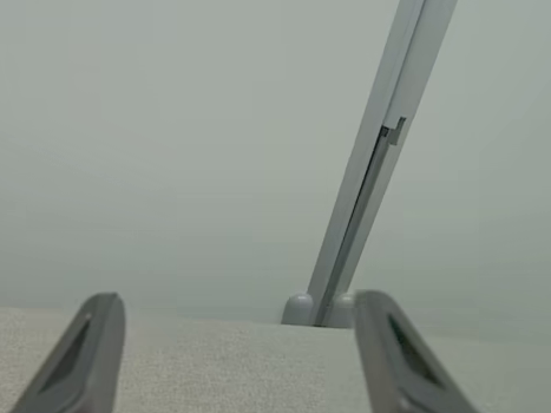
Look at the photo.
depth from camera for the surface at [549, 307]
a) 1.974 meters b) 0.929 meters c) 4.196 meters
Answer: b
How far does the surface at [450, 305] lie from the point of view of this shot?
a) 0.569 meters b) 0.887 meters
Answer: b
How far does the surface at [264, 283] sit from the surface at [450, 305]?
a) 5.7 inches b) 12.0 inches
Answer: b
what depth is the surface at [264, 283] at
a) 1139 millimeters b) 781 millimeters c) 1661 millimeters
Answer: b
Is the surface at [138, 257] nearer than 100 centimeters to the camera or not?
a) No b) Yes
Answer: b
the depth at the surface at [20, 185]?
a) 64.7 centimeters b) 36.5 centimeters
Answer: a
